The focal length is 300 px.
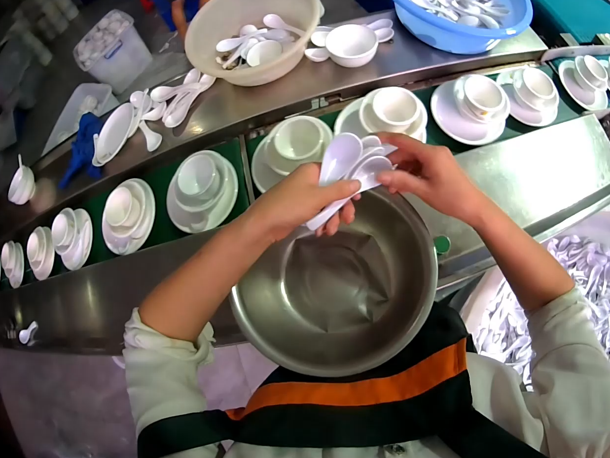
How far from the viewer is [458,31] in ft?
1.427

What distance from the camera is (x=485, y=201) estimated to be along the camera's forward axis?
0.285m

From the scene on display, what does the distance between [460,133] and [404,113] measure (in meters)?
0.112

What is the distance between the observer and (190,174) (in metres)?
0.523

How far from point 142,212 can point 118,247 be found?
0.348ft

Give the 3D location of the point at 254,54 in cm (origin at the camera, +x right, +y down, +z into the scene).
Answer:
(-10.8, -32.8, 50.7)

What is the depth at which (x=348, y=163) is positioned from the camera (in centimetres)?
31.9

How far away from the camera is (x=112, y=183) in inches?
24.25

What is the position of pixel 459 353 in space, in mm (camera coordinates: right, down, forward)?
(142, 125, 247)

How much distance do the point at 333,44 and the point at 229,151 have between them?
0.291 m

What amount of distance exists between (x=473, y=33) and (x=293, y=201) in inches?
19.87

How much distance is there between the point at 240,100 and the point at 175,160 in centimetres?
18.9

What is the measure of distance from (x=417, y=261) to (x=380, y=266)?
0.295ft

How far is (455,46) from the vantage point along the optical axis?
0.478m

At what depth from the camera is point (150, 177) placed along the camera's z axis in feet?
2.021

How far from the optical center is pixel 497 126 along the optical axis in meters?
0.464

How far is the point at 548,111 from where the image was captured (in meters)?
0.441

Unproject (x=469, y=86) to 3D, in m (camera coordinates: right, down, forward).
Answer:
(0.290, -0.249, 0.438)
